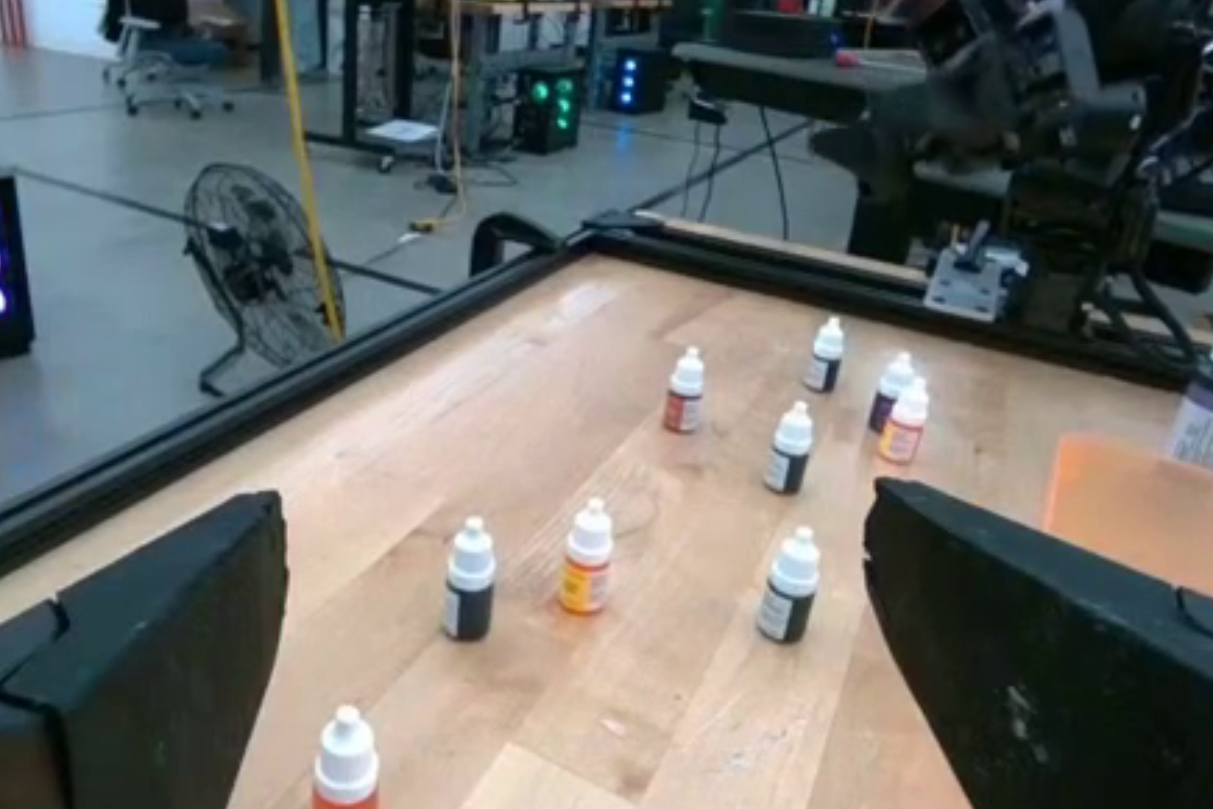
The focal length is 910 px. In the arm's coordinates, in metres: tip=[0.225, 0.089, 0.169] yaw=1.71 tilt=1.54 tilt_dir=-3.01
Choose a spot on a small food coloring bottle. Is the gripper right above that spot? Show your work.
Small food coloring bottle: at (586, 539)
Where the gripper would land: below the image
Gap right in the image ≈ 0.042 m
Gap up in the image ≈ 0.213 m
Image right, in the arm's axes = (cos(yaw), sin(yaw)) = (cos(1.71), sin(1.71)) = (-0.139, 0.990)
Image up, in the arm's axes = (-sin(yaw), cos(yaw)) = (-0.990, -0.139)
Move = gap right × image right + gap up × image up = 0.042 × (-0.139, 0.990) + 0.213 × (-0.990, -0.139) = (-0.217, 0.012) m
Target = tip + move = (0.225, 0.089) + (-0.217, 0.012) = (0.008, 0.101) m
Distance to move = √((-0.217)² + 0.012²) = 0.217 m
Lined up (within 0.02 m)? 0.217 ≥ 0.02, so no
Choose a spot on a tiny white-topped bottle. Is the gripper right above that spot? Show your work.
Tiny white-topped bottle: at (793, 442)
Where the gripper would land: below the image
Gap right in the image ≈ 0.158 m
Gap up in the image ≈ 0.315 m
Image right, in the arm's axes = (cos(yaw), sin(yaw)) = (cos(1.71), sin(1.71)) = (-0.139, 0.990)
Image up, in the arm's axes = (-sin(yaw), cos(yaw)) = (-0.990, -0.139)
Move = gap right × image right + gap up × image up = 0.158 × (-0.139, 0.990) + 0.315 × (-0.990, -0.139) = (-0.334, 0.113) m
Target = tip + move = (0.225, 0.089) + (-0.334, 0.113) = (-0.109, 0.202) m
Distance to move = √((-0.334)² + 0.113²) = 0.353 m
Lined up (within 0.02 m)? 0.353 ≥ 0.02, so no
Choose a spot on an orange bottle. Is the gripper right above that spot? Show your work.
Orange bottle: at (347, 771)
Where the gripper would land: below the image
Gap right in the image ≈ -0.036 m
Gap up in the image ≈ 0.096 m
Image right, in the arm's axes = (cos(yaw), sin(yaw)) = (cos(1.71), sin(1.71)) = (-0.139, 0.990)
Image up, in the arm's axes = (-sin(yaw), cos(yaw)) = (-0.990, -0.139)
Move = gap right × image right + gap up × image up = -0.036 × (-0.139, 0.990) + 0.096 × (-0.990, -0.139) = (-0.090, -0.049) m
Target = tip + move = (0.225, 0.089) + (-0.090, -0.049) = (0.135, 0.040) m
Distance to move = √((-0.090)² + (-0.049)²) = 0.102 m
Lined up (within 0.02 m)? 0.102 ≥ 0.02, so no
